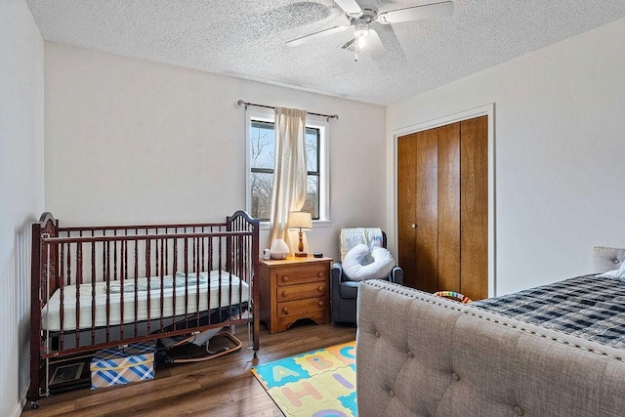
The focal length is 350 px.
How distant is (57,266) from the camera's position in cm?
264

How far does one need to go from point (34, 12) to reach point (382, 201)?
144 inches

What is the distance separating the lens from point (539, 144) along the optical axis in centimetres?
288

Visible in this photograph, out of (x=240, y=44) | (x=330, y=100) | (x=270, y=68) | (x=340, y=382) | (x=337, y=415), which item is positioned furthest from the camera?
(x=330, y=100)

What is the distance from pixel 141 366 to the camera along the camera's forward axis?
2.31 m

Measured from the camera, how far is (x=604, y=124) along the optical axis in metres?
2.48

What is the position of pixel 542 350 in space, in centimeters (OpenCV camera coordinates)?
(53, 33, 80)

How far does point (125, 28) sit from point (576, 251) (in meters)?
3.71

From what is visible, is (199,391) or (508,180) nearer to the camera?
(199,391)

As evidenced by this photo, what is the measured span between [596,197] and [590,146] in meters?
0.37

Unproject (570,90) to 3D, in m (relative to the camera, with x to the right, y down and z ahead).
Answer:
(1.97, -0.90, 2.67)

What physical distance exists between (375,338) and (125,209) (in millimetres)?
2522

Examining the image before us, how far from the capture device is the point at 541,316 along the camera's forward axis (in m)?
1.48

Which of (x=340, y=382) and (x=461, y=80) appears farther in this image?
(x=461, y=80)

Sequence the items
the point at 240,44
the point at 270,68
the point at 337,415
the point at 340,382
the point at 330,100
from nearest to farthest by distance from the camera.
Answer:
the point at 337,415 < the point at 340,382 < the point at 240,44 < the point at 270,68 < the point at 330,100

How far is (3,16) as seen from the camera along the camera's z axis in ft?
5.77

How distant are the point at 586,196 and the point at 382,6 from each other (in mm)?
2015

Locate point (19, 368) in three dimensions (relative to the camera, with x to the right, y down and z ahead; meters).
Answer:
(-1.67, 0.91, 1.99)

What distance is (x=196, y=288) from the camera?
2496mm

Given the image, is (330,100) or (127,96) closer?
(127,96)

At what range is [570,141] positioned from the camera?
8.75ft

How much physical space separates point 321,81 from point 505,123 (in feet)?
5.82

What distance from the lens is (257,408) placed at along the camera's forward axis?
6.47 ft
